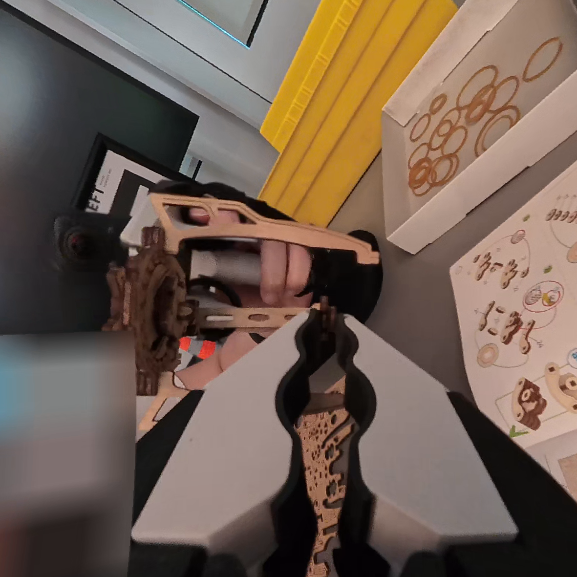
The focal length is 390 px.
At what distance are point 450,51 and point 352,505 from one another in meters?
0.44

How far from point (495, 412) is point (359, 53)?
36.7 cm

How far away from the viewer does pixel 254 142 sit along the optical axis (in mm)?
2841

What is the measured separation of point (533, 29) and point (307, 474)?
0.42 meters

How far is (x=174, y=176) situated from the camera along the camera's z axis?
3.268ft

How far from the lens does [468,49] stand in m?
0.39

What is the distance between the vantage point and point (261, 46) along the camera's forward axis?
2.66m

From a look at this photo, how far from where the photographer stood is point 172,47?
2.56 m

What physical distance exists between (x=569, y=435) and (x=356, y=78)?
15.35 inches

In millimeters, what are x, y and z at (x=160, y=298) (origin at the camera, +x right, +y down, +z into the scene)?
(-45, 5, 147)

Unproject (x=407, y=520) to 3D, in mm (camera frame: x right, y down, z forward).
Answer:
(20, 39, 59)

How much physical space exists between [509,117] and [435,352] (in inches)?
7.29

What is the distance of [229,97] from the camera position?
2.54m

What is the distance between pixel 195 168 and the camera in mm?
2940

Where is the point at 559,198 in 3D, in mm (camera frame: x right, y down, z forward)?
(163, -53, 231)

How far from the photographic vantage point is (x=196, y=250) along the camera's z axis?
0.884 feet

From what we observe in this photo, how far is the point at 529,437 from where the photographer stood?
0.18 meters

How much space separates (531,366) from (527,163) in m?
0.15
